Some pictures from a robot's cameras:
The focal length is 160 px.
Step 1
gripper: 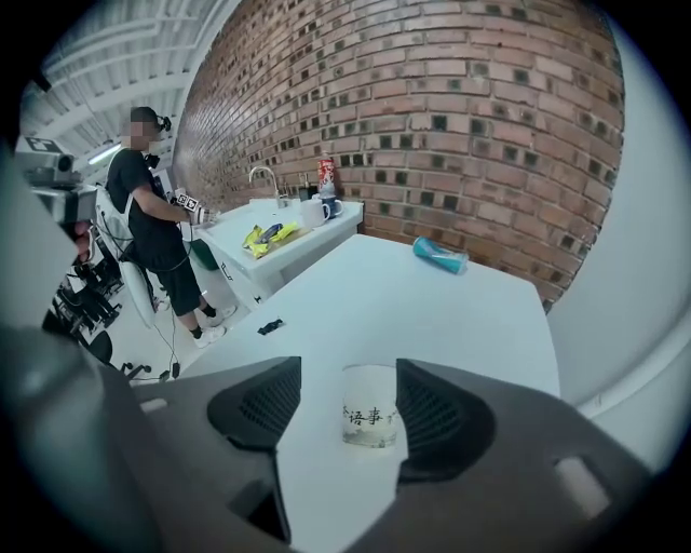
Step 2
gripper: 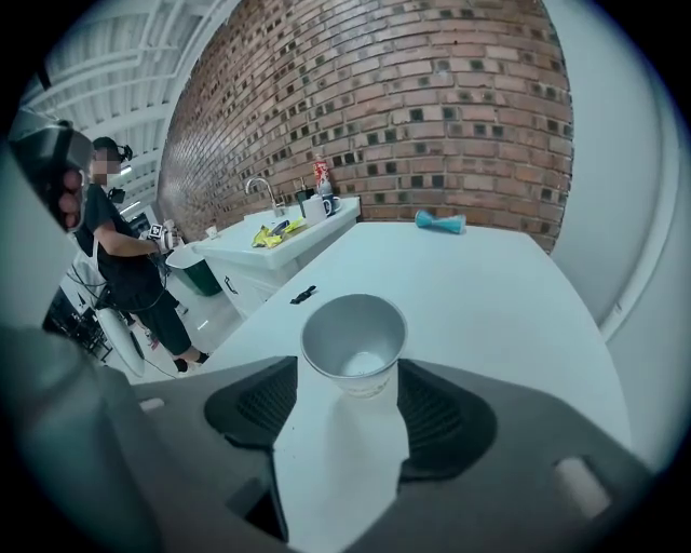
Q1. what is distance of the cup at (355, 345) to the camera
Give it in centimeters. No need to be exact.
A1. 17 cm.

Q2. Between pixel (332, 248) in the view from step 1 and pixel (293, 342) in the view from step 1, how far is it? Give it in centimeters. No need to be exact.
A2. 40 cm.

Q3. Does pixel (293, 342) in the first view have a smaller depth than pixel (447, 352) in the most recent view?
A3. Nope.

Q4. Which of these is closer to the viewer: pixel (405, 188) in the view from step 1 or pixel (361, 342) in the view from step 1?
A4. Pixel (361, 342) in the view from step 1.

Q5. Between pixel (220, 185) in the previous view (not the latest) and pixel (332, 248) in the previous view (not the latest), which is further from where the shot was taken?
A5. Pixel (220, 185) in the previous view (not the latest).

